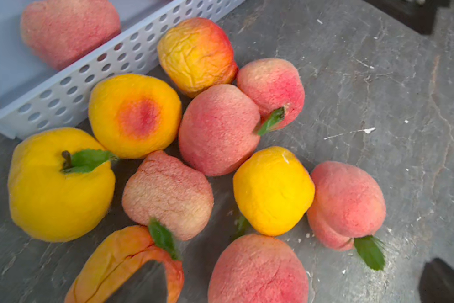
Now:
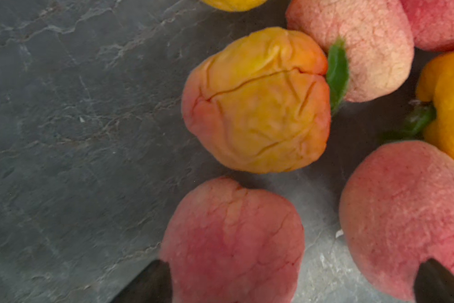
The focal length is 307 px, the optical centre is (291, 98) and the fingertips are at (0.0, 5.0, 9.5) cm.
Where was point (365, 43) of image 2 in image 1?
[167, 211]
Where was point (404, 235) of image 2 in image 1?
out of view
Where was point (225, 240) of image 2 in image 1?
out of view
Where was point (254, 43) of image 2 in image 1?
[97, 257]
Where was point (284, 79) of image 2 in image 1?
[122, 268]
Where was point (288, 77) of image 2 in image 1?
[124, 265]
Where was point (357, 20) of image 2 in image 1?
[156, 202]
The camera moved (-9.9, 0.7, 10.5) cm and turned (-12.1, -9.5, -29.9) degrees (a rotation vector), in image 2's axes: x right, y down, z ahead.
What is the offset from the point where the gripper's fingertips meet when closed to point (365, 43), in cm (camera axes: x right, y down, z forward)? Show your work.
Match in image 1: (167, 211)
Lens distortion: small
With the camera's turn undone = (167, 211) rotated by (12.1, 9.5, 29.9) degrees = (204, 84)
Parallax in x = 204 - 365 = -161 px
Pixels from centre = 204 - 291 = -87 px
Depth = (focal length * move right - pixels from centre * move ahead) / parallax = (307 * (-9.9) - (-87) * 10.5) / (-161) = (-3039.3 - (-913.5)) / (-161) = -2125.8 / (-161) = 13.2 cm
Right of the camera: about 3.2 cm
Down from the camera: about -2.2 cm
From the fingertips = (right, down, depth) - fingertips = (3.2, -2.2, 13.2) - (0.0, 5.0, 9.5) = (3.2, -7.2, 3.7) cm
Between the fingers? no
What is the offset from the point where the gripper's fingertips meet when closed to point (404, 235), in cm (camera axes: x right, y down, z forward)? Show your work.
Match in image 1: out of view, so can't triangulate
Depth: about 12.6 cm
Right of the camera: about 4.6 cm
Down from the camera: about 5.2 cm
From the fingertips = (right, down, depth) - fingertips = (4.6, 5.2, 12.6) - (0.0, 5.0, 9.5) = (4.6, 0.2, 3.1) cm
Between the fingers? no
